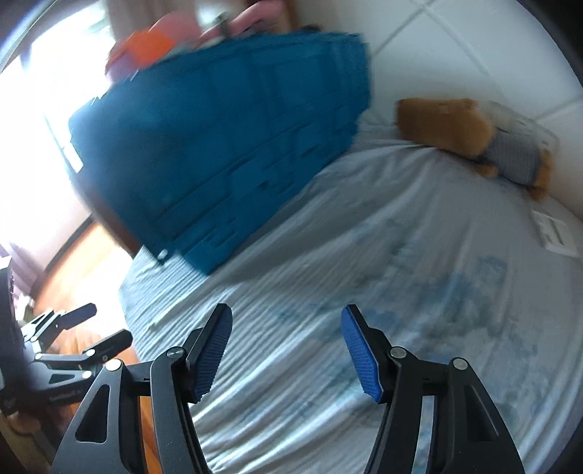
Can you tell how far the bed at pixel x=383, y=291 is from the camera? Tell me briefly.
0.265 m or so.

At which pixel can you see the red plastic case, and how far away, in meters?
This image doesn't seem to have a red plastic case in it.

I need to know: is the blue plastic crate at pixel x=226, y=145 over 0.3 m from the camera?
No.

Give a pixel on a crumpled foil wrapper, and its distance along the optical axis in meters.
There isn't a crumpled foil wrapper in this view.

